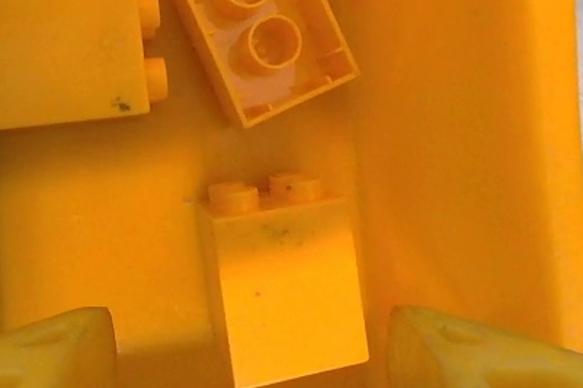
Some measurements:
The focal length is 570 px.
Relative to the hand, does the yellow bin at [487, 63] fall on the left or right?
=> Right, I think.
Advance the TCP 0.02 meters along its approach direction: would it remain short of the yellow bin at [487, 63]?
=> Yep.
